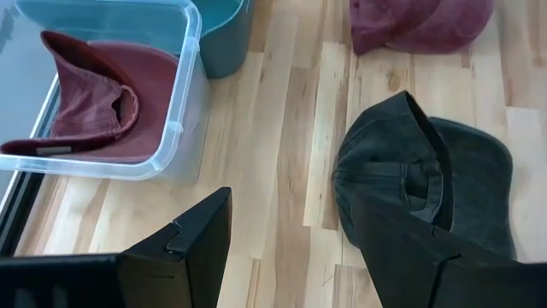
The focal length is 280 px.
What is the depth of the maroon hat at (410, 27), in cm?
40.6
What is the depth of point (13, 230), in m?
0.359
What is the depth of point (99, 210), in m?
0.367
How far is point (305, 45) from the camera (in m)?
0.433
